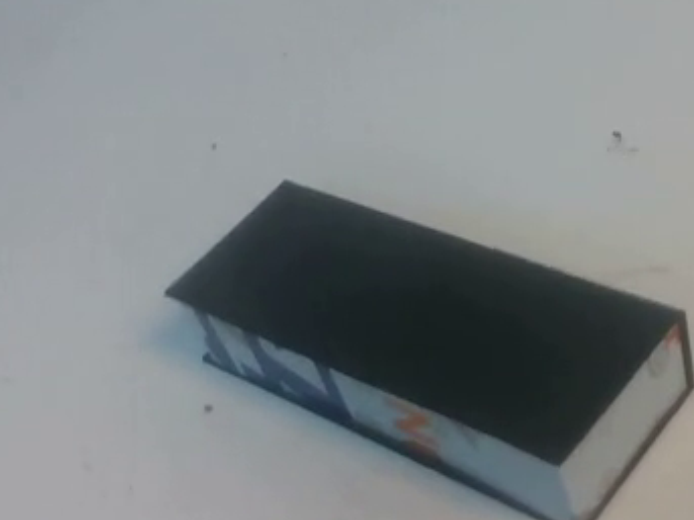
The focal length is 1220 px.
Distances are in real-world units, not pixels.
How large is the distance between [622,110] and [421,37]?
0.406ft

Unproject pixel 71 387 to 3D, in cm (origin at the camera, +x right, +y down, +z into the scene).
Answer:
(-10.7, 5.0, 48.9)

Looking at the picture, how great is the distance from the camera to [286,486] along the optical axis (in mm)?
424

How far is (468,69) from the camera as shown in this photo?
0.575m

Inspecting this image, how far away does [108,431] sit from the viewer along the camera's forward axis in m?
0.470

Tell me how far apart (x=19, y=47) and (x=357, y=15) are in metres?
0.197

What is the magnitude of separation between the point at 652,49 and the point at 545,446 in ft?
0.837

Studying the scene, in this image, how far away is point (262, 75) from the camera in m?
0.618

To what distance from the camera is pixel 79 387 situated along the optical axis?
0.489 metres

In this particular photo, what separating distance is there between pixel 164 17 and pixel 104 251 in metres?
0.194

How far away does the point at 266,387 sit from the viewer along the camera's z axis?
459 millimetres

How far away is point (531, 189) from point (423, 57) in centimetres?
11.9

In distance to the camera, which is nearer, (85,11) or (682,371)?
(682,371)

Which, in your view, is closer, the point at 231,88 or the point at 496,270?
the point at 496,270

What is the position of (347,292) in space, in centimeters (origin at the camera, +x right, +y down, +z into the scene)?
(0.0, 1.1, 43.5)

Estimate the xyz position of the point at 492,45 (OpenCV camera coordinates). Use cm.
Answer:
(6.9, -10.1, 58.6)

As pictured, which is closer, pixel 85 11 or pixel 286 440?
pixel 286 440

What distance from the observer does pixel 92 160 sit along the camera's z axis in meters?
0.603

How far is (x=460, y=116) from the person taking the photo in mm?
550

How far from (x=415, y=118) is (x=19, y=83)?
0.781 feet

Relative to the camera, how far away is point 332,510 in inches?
16.13
